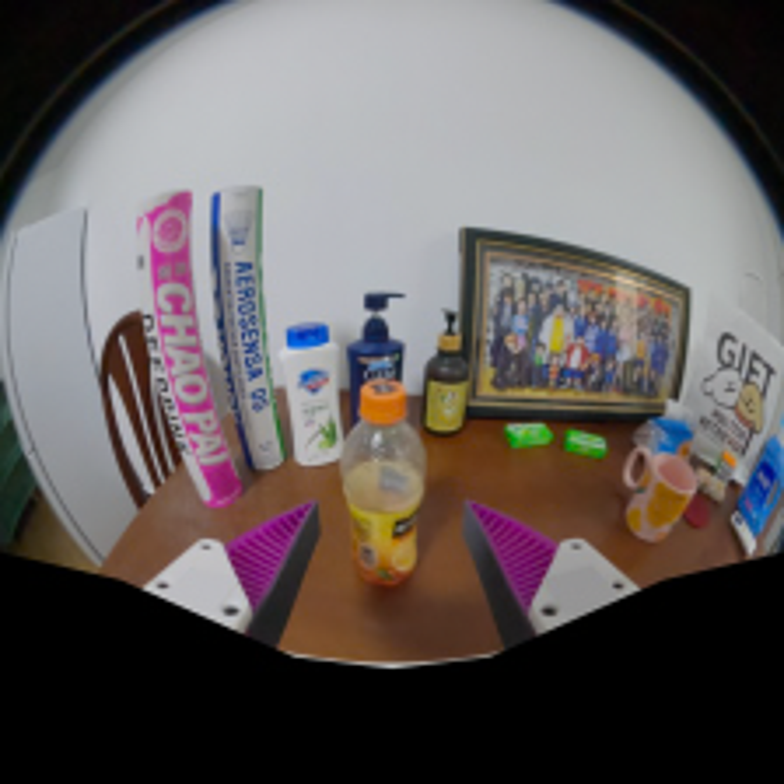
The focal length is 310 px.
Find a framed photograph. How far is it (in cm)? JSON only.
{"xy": [575, 337], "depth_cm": 51.9}
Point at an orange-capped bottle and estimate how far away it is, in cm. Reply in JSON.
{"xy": [383, 491], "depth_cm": 20.8}
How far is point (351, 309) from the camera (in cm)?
61.1
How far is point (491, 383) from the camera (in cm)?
56.0
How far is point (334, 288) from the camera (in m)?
0.595
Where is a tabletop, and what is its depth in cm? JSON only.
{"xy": [211, 526], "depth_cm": 31.5}
